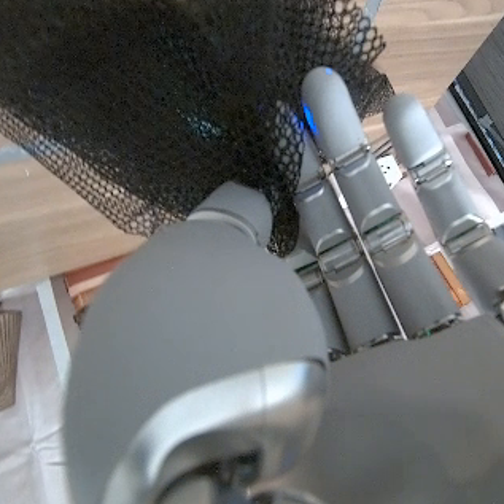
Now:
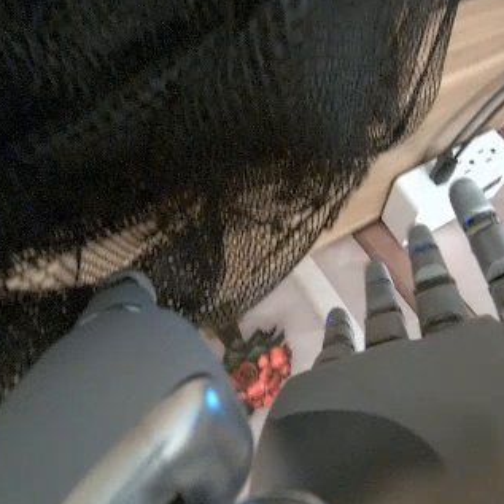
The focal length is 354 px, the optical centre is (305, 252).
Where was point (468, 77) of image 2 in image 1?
[376, 128]
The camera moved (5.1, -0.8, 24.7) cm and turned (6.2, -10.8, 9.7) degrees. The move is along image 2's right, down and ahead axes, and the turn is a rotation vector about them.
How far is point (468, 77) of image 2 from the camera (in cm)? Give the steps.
Match in image 1: (376, 128)
Lens distortion: small, but non-square pixels can throw off triangulation
Estimated depth ≈ 30.3 cm
